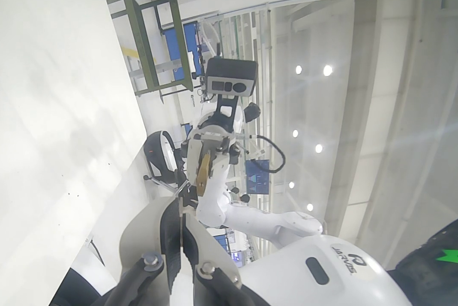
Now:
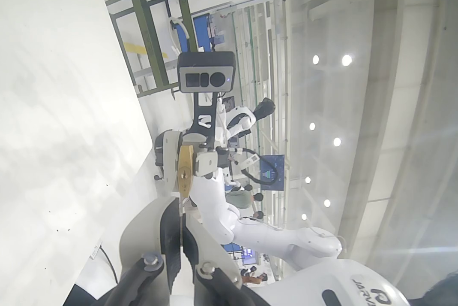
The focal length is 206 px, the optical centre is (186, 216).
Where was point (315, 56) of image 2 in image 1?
[298, 66]
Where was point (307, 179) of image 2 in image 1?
[291, 184]
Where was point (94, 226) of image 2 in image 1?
[98, 198]
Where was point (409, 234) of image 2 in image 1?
[387, 235]
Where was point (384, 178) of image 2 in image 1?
[363, 182]
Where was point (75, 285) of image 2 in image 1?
[71, 269]
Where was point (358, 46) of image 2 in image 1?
[338, 57]
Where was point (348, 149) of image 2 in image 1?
[329, 156]
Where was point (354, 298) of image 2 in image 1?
[334, 262]
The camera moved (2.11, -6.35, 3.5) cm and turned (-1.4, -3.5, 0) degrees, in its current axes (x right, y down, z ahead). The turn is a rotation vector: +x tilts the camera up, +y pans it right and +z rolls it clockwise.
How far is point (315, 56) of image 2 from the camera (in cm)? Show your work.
Same point in image 1: (298, 66)
Lens distortion: too large to triangulate
Depth ≈ 414.8 cm
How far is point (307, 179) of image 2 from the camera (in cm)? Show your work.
Same point in image 1: (291, 184)
Lens distortion: small
With the camera's turn undone = (291, 184) rotated by (1.4, 3.5, 0) degrees = (308, 178)
Parallax in x = 308 - 307 = 1 px, too small to triangulate
Depth ≈ 548.3 cm
